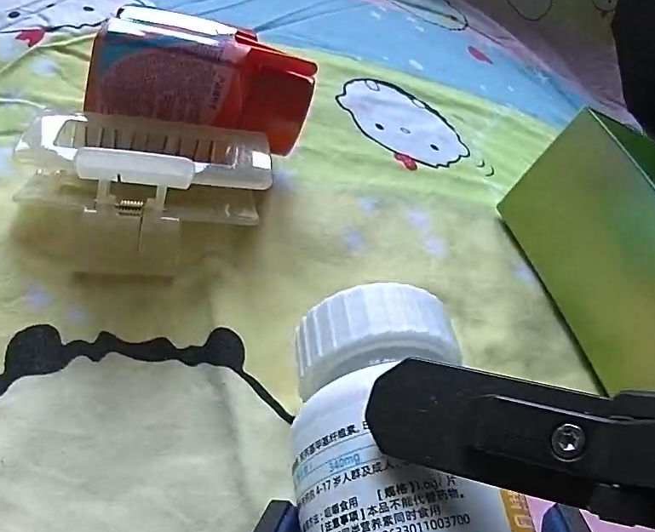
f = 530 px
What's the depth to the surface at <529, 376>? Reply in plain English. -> I'd say 19.1 cm.
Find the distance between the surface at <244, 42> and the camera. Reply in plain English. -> Around 17.9 cm.
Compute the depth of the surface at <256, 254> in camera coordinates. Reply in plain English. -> 17.9 cm or so.
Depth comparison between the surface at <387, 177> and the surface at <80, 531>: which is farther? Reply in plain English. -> The surface at <387, 177> is the more distant one.
